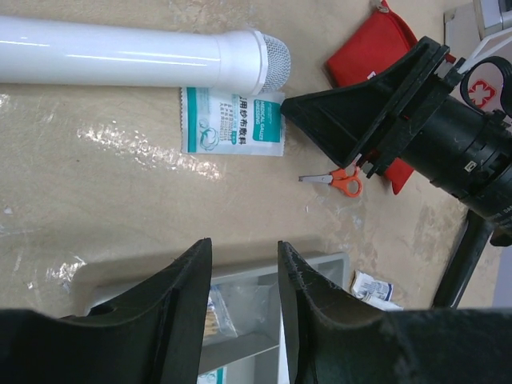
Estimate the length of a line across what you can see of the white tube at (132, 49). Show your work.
Actual size ≈ 3.3 cm
Edge pixels: (131, 85), (134, 29)
Apparent size = √((134 - 131)² + (85 - 29)²) = 56 px
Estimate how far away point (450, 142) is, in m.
0.208
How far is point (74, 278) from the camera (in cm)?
20.2
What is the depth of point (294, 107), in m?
0.259
